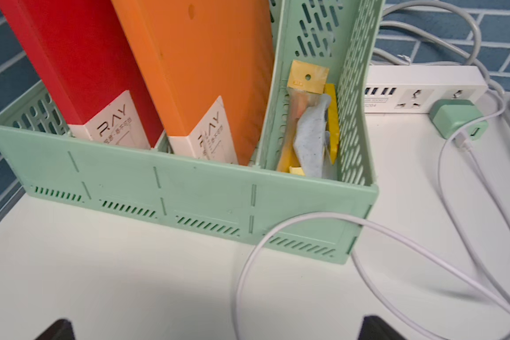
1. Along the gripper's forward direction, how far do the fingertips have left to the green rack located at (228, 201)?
137 mm ahead.
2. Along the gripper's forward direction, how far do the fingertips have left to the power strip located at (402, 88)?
301 mm ahead.
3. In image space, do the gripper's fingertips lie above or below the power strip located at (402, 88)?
In the image, the gripper's fingertips are below the power strip located at (402, 88).
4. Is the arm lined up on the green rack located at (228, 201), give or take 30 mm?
No
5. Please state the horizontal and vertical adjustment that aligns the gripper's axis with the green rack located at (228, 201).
Move 9 mm to the right and 55 mm down.
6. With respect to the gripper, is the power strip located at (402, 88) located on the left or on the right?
Right, judging by the image.
